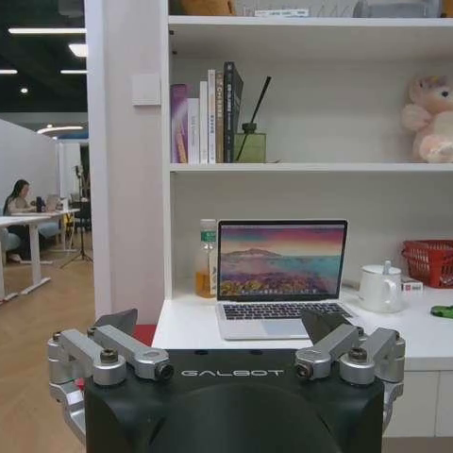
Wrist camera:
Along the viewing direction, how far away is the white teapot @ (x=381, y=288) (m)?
0.835 m
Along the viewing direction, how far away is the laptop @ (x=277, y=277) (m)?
0.884 m
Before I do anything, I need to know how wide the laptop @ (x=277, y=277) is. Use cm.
29.5 cm
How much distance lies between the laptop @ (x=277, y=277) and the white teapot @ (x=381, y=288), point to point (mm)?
232 mm
